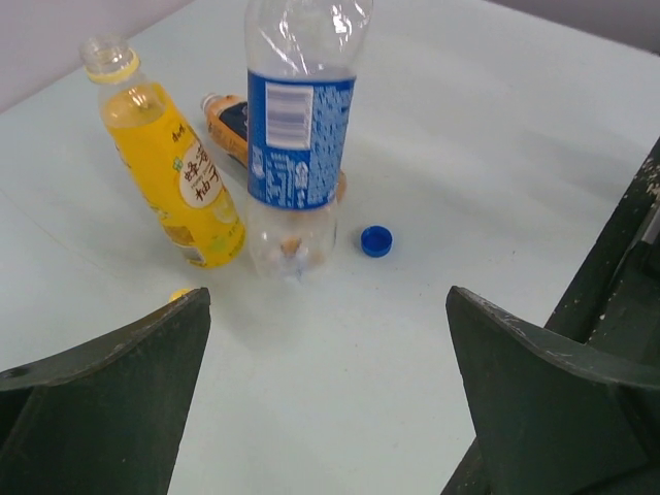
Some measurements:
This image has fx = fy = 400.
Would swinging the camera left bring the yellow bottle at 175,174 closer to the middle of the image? yes
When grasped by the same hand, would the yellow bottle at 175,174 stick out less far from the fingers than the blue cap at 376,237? no
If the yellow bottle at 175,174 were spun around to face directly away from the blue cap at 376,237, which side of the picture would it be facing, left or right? left
